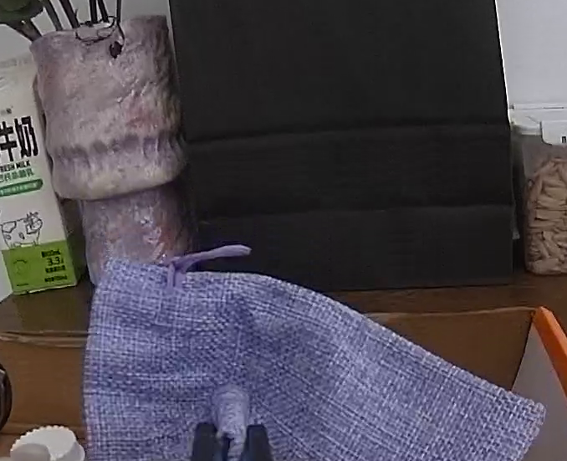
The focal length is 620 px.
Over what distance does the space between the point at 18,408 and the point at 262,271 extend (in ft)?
0.787

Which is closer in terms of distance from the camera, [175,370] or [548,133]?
[175,370]

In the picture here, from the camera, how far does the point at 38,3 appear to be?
0.494 metres

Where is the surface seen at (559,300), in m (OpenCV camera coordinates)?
(0.208, 0.048, 0.433)

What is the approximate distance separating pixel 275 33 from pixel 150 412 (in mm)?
369

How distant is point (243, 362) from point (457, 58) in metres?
0.340

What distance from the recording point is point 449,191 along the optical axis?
1.527 ft

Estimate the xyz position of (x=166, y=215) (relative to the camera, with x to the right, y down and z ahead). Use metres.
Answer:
(-0.105, -0.014, 0.554)

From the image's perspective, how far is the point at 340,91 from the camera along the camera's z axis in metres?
0.468

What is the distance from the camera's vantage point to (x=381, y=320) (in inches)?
11.08

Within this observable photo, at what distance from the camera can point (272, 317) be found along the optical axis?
17.2cm

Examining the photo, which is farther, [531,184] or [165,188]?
[165,188]

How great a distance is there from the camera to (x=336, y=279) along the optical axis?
50.7cm

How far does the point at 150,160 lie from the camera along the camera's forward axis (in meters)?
0.518

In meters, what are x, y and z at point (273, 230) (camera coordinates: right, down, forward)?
(-0.008, 0.000, 0.506)

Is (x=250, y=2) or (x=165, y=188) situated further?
(x=165, y=188)

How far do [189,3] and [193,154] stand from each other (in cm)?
12.4

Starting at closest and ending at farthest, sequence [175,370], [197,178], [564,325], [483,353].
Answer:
[175,370]
[483,353]
[564,325]
[197,178]

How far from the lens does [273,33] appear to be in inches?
18.48

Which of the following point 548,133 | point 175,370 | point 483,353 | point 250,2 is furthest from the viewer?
point 250,2

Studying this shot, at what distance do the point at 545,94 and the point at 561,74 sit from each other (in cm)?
2.5

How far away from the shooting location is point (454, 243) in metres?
0.477
